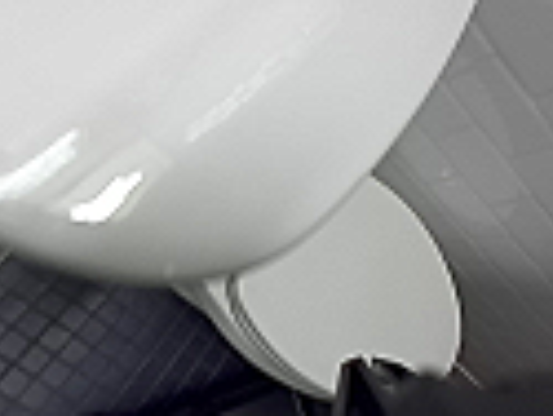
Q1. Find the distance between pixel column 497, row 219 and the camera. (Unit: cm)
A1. ~65.3 cm

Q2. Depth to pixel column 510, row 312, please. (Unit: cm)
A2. ~82.7 cm

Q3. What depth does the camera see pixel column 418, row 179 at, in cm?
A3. ~68.9 cm

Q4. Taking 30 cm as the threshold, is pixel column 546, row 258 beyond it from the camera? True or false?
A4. True

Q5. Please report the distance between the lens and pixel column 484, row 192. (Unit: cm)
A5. ~62.9 cm

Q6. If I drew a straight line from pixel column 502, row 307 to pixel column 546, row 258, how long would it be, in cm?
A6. ~21.6 cm

